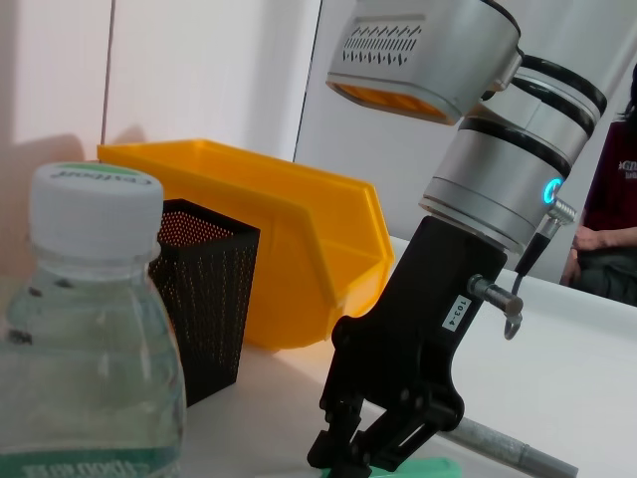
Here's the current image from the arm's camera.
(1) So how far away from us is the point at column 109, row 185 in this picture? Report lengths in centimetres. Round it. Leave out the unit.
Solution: 15
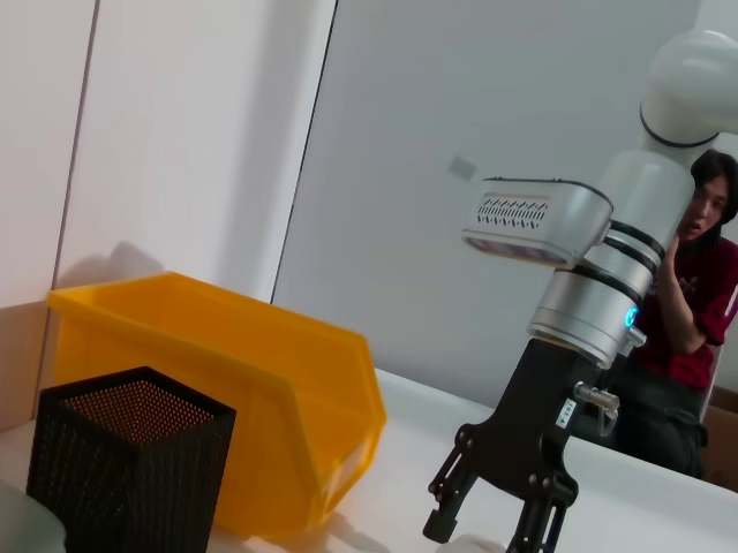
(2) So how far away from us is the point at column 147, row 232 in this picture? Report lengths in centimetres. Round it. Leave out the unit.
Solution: 62
